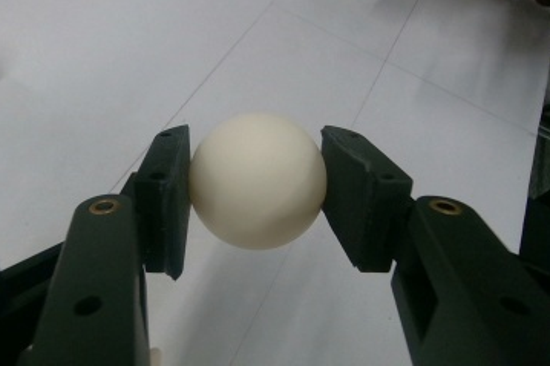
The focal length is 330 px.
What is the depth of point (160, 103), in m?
0.195
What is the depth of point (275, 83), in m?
0.213
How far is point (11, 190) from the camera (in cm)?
16.2
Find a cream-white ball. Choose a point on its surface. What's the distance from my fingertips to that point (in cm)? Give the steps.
Where the fingertips would meet: at (248, 167), depth ≈ 10.8 cm
Cream-white ball: at (258, 181), depth ≈ 9.3 cm
Forward = object depth − fingertip depth = 9.3 − 10.8 = -1.5 cm
Right of the fingertips ≈ 0.2 cm
Down from the fingertips ≈ 0.4 cm
Straight-line distance = √(forward² + right² + down²) = √((-1.5)² + 0.2² + 0.4²) = 1.6 cm
